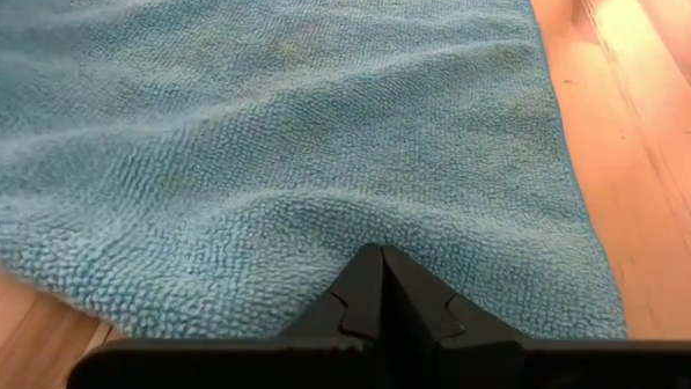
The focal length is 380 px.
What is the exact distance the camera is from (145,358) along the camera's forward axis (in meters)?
0.034

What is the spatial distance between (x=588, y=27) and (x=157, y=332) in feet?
0.772

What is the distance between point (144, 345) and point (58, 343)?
0.252ft

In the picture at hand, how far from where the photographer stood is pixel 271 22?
0.544ft

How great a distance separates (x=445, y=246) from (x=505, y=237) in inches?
0.76

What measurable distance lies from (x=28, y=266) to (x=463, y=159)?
0.130 meters

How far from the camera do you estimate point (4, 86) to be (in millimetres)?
127

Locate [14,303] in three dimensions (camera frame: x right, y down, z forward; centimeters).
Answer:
(-8.1, 2.7, 9.2)

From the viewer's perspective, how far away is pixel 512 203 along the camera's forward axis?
121 millimetres

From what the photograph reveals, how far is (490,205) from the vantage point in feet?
0.392

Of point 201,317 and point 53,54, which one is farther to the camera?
point 53,54

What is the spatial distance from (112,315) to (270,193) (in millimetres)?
50

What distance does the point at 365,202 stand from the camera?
0.369ft

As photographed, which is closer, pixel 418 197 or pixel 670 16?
pixel 418 197

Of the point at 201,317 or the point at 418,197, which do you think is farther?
the point at 418,197

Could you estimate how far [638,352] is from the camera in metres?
0.034

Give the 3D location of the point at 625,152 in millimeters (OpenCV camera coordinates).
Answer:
(109, -16, 142)

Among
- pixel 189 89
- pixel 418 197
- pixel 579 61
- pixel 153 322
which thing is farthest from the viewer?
pixel 579 61

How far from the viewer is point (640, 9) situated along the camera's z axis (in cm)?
21.0

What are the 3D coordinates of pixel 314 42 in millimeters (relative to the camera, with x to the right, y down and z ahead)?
(-13, -66, 164)

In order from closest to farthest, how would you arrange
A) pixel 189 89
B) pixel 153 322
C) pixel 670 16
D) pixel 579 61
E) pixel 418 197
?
1. pixel 153 322
2. pixel 418 197
3. pixel 189 89
4. pixel 579 61
5. pixel 670 16

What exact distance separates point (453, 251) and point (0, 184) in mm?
129

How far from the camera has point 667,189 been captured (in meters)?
0.133
